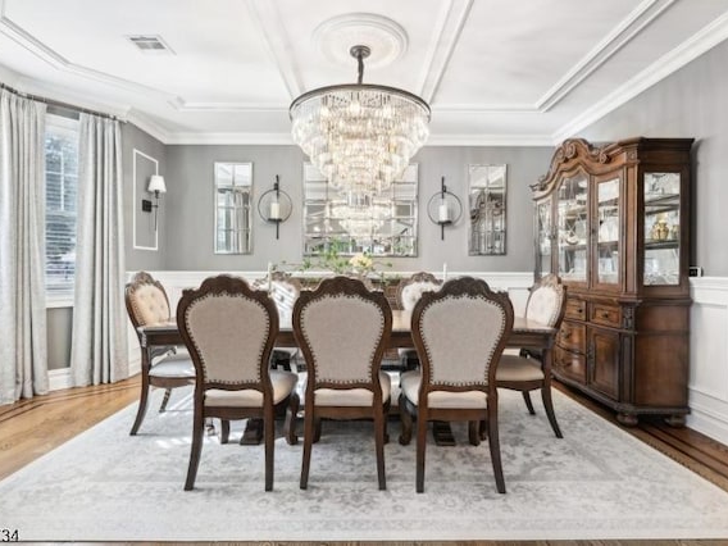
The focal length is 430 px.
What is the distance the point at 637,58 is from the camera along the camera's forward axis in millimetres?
3256

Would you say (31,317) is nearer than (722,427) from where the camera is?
No

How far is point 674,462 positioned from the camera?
2.42 meters

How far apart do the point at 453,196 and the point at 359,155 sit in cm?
241

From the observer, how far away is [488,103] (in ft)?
13.7

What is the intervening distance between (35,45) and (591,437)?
15.1ft

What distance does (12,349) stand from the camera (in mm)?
3349

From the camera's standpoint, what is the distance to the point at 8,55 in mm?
3162

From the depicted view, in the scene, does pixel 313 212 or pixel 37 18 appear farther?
pixel 313 212

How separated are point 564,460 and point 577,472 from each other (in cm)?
14

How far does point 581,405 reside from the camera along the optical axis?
3420 millimetres

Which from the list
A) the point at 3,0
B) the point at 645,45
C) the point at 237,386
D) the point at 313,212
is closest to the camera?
the point at 237,386

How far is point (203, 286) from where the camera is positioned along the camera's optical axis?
2.02 metres

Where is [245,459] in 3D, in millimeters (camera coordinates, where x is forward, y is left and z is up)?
(2422, 661, -1040)

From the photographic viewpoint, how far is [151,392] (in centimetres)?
368

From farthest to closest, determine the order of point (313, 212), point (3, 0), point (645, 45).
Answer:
point (313, 212), point (645, 45), point (3, 0)

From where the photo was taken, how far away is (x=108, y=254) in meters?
3.99

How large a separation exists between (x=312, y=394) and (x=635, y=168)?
2.71 metres

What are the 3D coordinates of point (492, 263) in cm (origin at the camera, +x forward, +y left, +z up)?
(521, -154, 12)

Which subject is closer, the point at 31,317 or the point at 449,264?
the point at 31,317

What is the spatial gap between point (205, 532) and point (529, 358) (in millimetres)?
2374

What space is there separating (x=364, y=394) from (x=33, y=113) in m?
3.65

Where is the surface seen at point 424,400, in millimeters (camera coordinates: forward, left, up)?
(2113, -296, -619)
